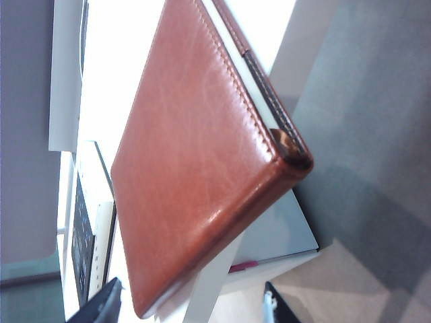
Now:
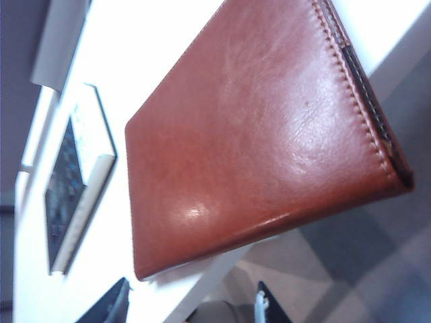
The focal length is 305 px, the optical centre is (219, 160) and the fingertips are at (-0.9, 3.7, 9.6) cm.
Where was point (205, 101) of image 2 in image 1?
[154, 132]
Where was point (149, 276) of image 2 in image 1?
[147, 311]
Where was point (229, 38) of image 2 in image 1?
[159, 70]
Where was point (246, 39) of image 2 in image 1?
[169, 67]
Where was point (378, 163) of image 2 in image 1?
[266, 152]
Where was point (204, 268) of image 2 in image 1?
[189, 295]
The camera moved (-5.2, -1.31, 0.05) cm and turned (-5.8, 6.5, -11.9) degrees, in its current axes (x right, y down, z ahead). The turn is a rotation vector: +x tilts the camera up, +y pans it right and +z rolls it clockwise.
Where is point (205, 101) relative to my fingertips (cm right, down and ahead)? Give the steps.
Match in image 1: (154, 132)
Lens distortion: small
Without the rotation = (154, 132) rotated by (5.8, -6.5, 11.9) degrees = (126, 82)
Shift in x = 126 − 205 = -79 px
Pixels from centre = 126 − 219 = -93 px
Depth = (focal length × move right − pixels from centre × move ahead) ÷ shift = (305 × (-5.2) − (-93) × 0.05) ÷ (-79) = (-1586 − (-4.65)) ÷ (-79) = -1581.35 ÷ (-79) = 20.0 cm
Right of the camera = (x − centre x) × depth ÷ focal length = (205 − 219) × 20.0 ÷ 305 = -0.9 cm
Down from the camera = (y − centre y) × depth ÷ focal length = (101 − 160) × 20.0 ÷ 305 = -3.9 cm
Offset = (right, down, depth) − fingertips = (-0.9, -3.9, 20.0) − (-0.9, 3.7, 9.6) = (0.0, -7.6, 10.4) cm
Between the fingers? no
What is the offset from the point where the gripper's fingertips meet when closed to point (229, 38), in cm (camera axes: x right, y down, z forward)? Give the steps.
Match in image 1: (159, 70)
Lens distortion: small
Without the rotation = (159, 70) rotated by (5.8, -6.5, 11.9) degrees = (144, 18)
Shift in x = 144 − 229 = -85 px
Pixels from centre = 144 − 219 = -75 px
Depth = (focal length × move right − pixels from centre × move ahead) ÷ shift = (305 × (-5.2) − (-75) × 0.05) ÷ (-85) = (-1586 − (-3.75)) ÷ (-85) = -1582.25 ÷ (-85) = 18.6 cm
Right of the camera = (x − centre x) × depth ÷ focal length = (229 − 219) × 18.6 ÷ 305 = 0.6 cm
Down from the camera = (y − centre y) × depth ÷ focal length = (38 − 160) × 18.6 ÷ 305 = -7.4 cm
Offset = (right, down, depth) − fingertips = (0.6, -7.4, 18.6) − (-0.9, 3.7, 9.6) = (1.5, -11.1, 9.0) cm
Between the fingers? no
